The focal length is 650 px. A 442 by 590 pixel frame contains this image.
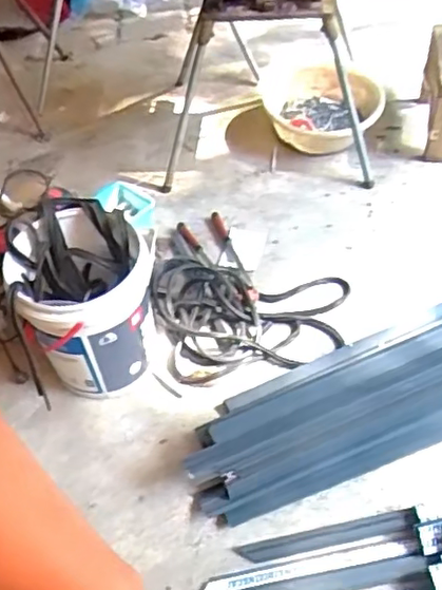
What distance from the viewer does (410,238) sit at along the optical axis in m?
1.952

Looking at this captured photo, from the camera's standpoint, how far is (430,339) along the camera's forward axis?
1.550 meters

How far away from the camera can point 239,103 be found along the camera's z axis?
243.1 centimetres

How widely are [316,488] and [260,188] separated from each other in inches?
40.60

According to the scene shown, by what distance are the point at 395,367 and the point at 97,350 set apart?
0.689m

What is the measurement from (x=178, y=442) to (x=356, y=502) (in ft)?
1.401

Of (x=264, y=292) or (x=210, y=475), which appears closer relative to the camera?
(x=210, y=475)

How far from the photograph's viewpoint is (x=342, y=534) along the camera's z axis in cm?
135.8

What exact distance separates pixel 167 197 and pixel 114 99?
0.678m

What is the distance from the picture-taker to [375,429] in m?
1.458

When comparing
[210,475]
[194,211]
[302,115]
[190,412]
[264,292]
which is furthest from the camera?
[302,115]

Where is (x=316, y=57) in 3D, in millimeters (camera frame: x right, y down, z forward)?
(379, -933, 2695)

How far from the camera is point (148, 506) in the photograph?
4.721ft

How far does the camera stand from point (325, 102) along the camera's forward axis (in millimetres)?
2352

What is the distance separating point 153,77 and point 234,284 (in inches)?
44.07

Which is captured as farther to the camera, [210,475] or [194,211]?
[194,211]

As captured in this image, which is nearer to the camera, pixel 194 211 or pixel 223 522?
pixel 223 522

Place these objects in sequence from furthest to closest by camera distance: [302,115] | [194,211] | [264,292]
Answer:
1. [302,115]
2. [194,211]
3. [264,292]

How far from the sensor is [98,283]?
1607 millimetres

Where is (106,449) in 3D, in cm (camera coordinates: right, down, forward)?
(-27.8, 37.3, 153.6)

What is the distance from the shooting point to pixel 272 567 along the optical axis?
4.314ft

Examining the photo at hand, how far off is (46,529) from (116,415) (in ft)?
4.086

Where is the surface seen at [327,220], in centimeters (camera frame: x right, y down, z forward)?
(32.4, -22.4, 202.1)
